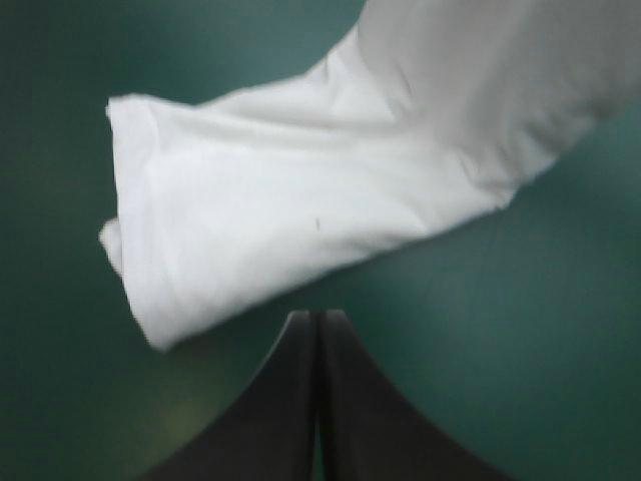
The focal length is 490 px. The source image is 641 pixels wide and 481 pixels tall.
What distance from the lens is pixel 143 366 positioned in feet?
1.069

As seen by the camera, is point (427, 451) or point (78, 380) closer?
point (427, 451)

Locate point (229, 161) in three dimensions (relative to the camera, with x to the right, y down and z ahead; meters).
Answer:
(-0.056, -0.035, 0.321)

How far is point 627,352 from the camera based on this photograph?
29.4 centimetres

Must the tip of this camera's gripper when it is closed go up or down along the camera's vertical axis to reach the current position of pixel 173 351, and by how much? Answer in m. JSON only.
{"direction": "down", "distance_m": 0.057}

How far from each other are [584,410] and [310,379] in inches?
10.70

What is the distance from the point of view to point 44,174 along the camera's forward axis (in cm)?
34.9

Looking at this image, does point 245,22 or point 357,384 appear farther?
point 245,22

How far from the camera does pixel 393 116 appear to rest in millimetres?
318

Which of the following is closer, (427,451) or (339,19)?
(427,451)

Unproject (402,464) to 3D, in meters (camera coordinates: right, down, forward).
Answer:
(0.010, 0.030, 0.061)

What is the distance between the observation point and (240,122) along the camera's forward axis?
32.7 centimetres

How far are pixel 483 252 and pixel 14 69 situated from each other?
1.150 ft

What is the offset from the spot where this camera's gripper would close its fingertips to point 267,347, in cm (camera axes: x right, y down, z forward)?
(-3.3, 5.2, 19.7)

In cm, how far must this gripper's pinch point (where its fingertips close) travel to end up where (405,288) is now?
20.0

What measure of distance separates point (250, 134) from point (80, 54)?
143mm

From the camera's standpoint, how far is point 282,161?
1.053 feet

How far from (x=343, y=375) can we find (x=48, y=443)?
32.2 centimetres

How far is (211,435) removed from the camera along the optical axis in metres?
0.069

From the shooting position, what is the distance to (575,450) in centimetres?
29.1

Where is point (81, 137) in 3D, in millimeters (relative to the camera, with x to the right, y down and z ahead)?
(-164, -55, 350)

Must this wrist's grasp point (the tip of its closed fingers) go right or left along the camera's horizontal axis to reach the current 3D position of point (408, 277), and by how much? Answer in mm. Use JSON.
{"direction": "right", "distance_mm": 56}

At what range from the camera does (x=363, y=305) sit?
0.314 metres

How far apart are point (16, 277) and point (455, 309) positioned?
294 mm

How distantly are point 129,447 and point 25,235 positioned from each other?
15.9 cm
